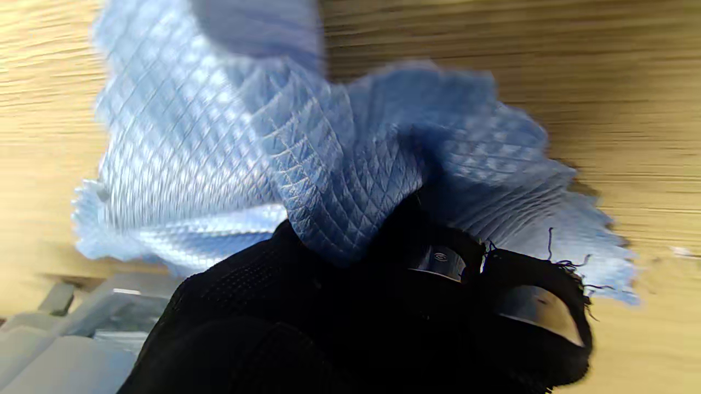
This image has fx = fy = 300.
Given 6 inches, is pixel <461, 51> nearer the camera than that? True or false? true
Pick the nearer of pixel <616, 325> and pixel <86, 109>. pixel <86, 109>
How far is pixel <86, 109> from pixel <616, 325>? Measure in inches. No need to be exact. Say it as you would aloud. ten inches
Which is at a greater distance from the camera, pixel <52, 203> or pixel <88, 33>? pixel <52, 203>
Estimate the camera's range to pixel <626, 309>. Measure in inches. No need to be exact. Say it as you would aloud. five inches
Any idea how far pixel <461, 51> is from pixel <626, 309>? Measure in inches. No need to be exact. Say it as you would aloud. six inches
